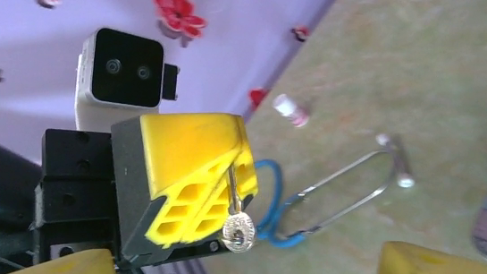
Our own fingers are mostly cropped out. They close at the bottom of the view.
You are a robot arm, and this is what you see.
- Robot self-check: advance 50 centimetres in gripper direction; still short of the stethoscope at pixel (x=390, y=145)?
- No.
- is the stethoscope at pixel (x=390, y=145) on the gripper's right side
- Yes.
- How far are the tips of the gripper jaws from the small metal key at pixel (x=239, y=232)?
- 3.4 centimetres.
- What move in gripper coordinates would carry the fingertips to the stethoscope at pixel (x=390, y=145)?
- Right 16.0 centimetres, then down 10.2 centimetres, then forward 25.9 centimetres.
